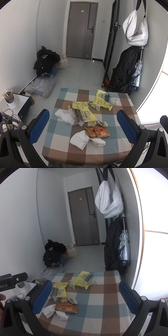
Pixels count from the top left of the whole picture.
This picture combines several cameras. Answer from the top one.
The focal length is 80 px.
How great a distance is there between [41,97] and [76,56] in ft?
6.454

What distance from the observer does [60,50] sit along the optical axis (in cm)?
218.8

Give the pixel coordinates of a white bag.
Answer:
(130,26)

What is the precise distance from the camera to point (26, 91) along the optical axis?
831 millimetres

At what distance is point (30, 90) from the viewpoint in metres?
0.861

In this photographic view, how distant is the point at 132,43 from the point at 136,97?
1.282 ft

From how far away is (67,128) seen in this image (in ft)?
0.900

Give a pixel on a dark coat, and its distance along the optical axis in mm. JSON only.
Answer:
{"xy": [124, 70], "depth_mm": 514}

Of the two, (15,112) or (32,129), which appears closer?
(32,129)

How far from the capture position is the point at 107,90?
1193 mm

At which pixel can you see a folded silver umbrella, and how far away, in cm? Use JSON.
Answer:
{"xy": [137, 72], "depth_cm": 45.3}

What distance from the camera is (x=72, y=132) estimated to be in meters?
0.263

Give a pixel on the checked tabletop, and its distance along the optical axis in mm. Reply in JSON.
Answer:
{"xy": [124, 103], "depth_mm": 420}

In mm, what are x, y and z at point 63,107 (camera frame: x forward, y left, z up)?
(361, 99, -112)

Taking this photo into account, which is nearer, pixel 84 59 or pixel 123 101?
pixel 123 101

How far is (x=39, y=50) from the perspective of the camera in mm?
1138

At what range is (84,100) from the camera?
41.5cm

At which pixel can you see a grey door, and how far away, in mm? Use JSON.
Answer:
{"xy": [81, 29], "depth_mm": 2030}

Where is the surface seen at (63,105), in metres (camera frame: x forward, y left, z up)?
(0.372, 0.100, -0.103)

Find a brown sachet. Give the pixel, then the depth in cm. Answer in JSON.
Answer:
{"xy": [97, 132], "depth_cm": 26.1}

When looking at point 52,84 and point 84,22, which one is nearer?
point 52,84

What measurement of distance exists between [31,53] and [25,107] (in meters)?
0.827

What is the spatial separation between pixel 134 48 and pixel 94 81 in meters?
1.001
